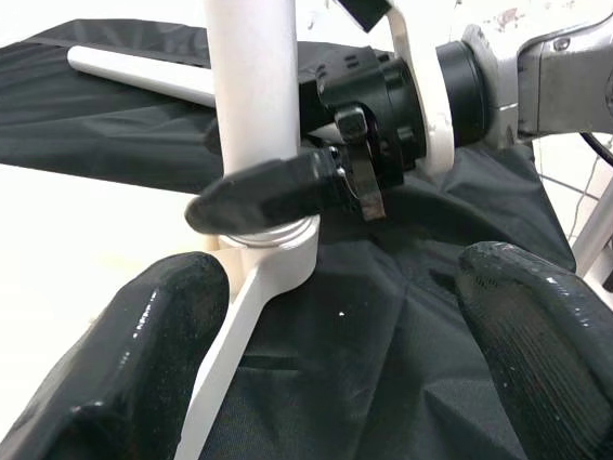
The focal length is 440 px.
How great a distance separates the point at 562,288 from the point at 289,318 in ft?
0.553

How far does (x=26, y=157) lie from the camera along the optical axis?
325 millimetres

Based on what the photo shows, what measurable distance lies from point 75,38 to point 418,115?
0.505 metres

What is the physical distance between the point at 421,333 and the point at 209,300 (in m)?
0.155

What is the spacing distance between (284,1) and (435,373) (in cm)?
17.1

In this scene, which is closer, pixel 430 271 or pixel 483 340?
pixel 483 340

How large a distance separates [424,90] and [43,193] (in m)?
0.248

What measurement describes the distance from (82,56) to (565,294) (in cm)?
47.8

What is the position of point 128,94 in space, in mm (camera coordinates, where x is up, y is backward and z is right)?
(124, -400, -164)

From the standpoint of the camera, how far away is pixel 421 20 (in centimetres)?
16.0

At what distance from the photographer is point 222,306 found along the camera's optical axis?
0.100m

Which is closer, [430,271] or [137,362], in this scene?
[137,362]

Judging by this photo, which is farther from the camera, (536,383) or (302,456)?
(302,456)

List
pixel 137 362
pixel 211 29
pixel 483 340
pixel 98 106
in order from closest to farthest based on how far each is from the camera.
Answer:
pixel 137 362
pixel 483 340
pixel 211 29
pixel 98 106

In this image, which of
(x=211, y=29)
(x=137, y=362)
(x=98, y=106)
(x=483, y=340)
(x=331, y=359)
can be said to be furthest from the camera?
(x=98, y=106)

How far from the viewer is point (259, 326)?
22.3 centimetres

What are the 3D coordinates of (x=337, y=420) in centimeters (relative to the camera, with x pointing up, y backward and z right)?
(-8.1, -18.7, 1.3)

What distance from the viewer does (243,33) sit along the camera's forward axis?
6.57 inches

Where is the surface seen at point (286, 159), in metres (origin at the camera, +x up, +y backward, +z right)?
(0.029, -0.181, -0.008)

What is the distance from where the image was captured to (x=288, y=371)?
0.205 meters

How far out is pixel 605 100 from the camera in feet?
0.576

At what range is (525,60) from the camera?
0.176m

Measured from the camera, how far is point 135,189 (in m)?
0.286
